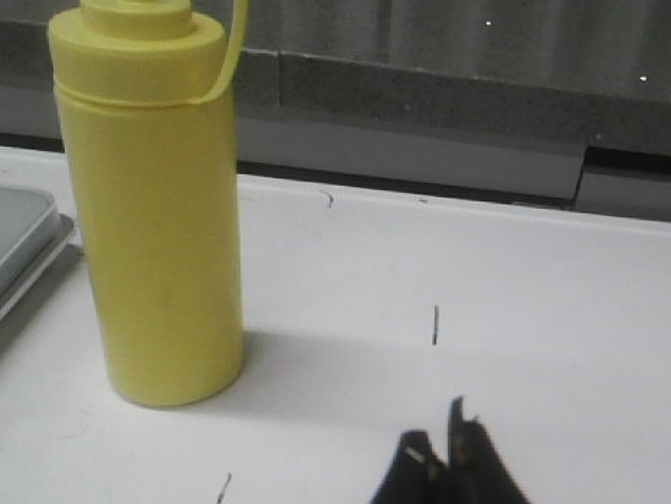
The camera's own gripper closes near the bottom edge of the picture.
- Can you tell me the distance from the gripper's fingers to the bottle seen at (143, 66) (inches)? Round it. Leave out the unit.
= 7
